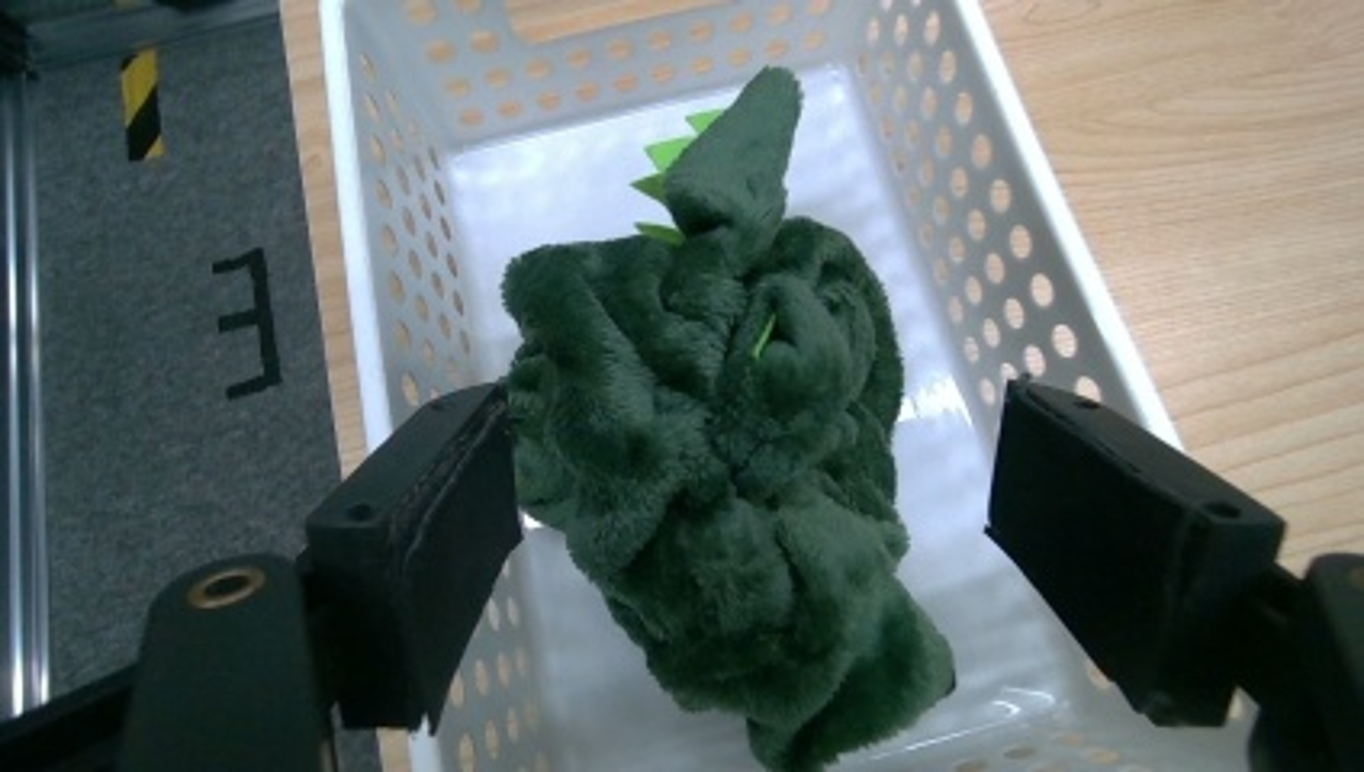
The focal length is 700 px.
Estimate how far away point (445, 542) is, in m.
0.075
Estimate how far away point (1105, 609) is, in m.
0.079
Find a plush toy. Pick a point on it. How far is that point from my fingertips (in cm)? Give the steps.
Where the fingertips would meet: at (745, 426), depth ≈ 11.2 cm
Plush toy: at (725, 468), depth ≈ 14.3 cm
Forward = object depth - fingertip depth = 14.3 - 11.2 = 3.1 cm
Right of the fingertips ≈ -0.1 cm
Down from the fingertips ≈ 1.0 cm
Straight-line distance = sqrt(forward^2 + right^2 + down^2) = sqrt(3.1^2 + (-0.1)^2 + 1.0^2) = 3.3 cm
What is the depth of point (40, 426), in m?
0.893
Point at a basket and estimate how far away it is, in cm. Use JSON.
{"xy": [995, 207], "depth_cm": 18.7}
